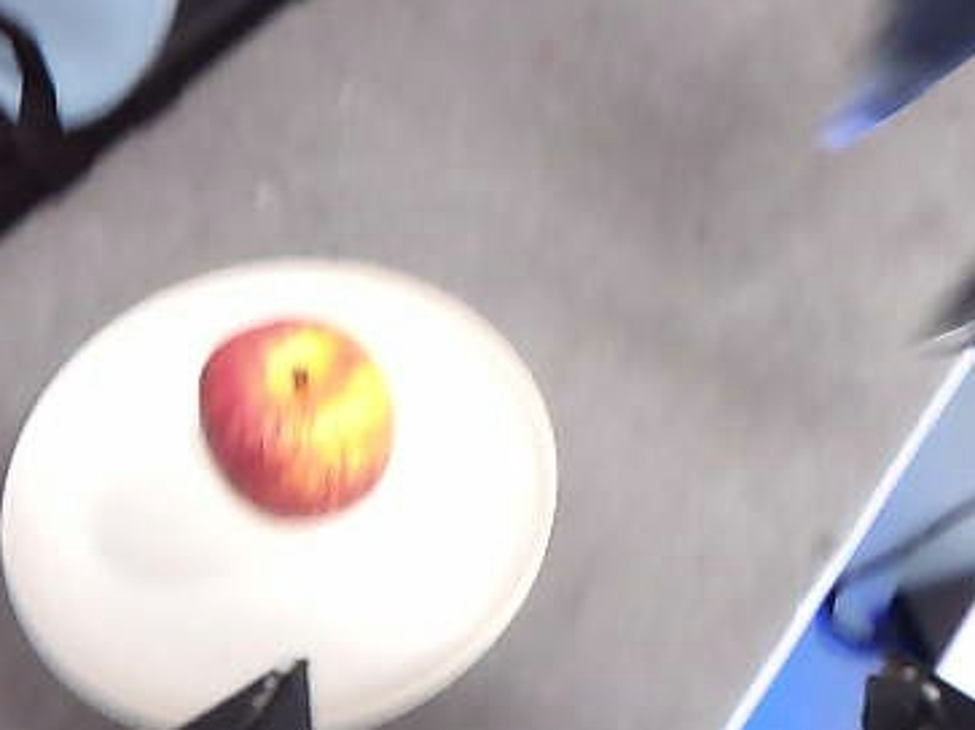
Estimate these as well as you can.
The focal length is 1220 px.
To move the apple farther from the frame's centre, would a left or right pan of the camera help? right
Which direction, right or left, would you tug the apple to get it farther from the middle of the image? left
